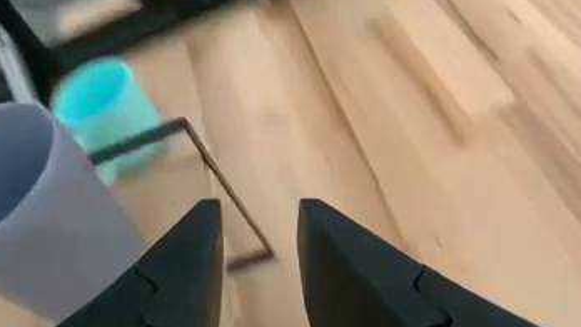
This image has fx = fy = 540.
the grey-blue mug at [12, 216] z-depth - 21.2 cm
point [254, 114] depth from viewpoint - 56.8 cm
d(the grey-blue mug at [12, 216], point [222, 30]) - 50.1 cm
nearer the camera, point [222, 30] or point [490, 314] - point [490, 314]
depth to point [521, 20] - 54.1 cm
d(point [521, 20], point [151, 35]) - 43.8 cm
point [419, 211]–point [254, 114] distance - 20.4 cm
